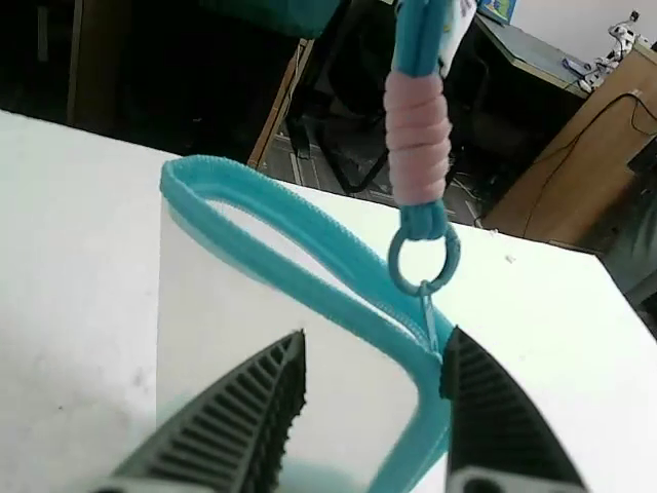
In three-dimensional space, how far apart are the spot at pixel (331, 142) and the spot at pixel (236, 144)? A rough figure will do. About 999 mm apart.
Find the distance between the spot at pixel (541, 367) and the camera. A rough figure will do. Depth: 435 mm.
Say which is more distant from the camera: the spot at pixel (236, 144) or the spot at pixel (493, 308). I think the spot at pixel (236, 144).
